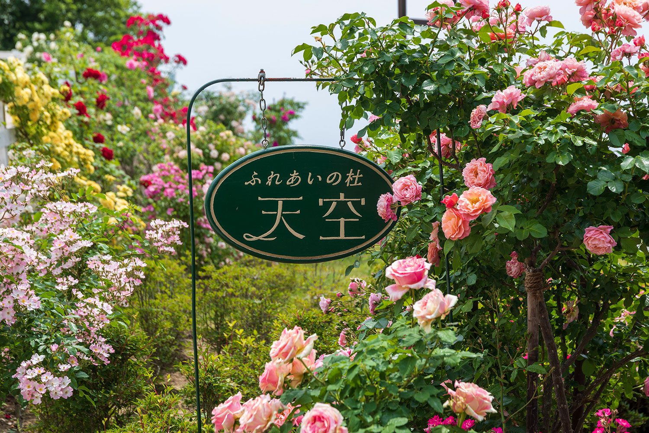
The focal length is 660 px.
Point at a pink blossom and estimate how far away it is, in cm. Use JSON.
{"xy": [433, 307], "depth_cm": 144.6}
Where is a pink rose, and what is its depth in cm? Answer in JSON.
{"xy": [470, 400], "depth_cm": 147.0}
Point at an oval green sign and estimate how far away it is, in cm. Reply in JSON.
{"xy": [298, 204], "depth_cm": 206.5}
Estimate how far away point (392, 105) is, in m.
1.900
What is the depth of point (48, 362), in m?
2.183
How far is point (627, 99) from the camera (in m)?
1.725
